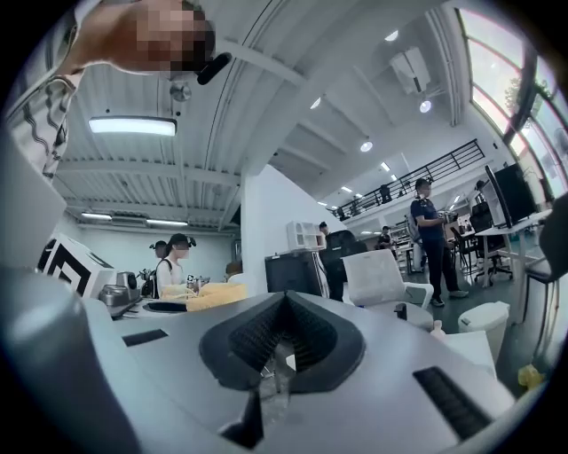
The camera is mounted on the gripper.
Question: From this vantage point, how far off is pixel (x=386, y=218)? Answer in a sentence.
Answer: Looking through the camera, pixel (x=386, y=218) is about 4.93 meters away.

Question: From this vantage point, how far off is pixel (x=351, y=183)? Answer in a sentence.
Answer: Looking through the camera, pixel (x=351, y=183) is about 6.54 meters away.

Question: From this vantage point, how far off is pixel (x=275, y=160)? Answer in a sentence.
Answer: Looking through the camera, pixel (x=275, y=160) is about 5.72 meters away.

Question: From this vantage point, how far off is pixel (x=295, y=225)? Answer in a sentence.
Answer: Looking through the camera, pixel (x=295, y=225) is about 3.09 meters away.

